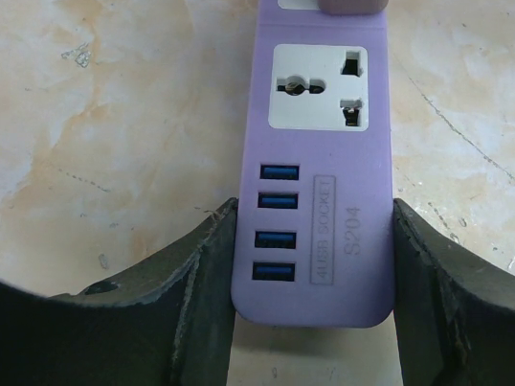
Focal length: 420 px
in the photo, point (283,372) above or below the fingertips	below
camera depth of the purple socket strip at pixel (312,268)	12.3 centimetres
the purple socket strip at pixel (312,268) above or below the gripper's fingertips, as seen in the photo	below
